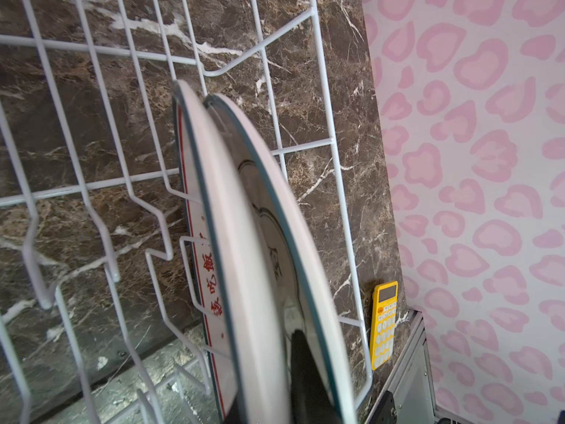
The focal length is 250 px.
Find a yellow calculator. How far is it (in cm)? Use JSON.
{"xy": [385, 292], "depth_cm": 45.7}
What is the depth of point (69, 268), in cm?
17.0
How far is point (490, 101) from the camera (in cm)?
43.3
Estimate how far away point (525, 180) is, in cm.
43.4
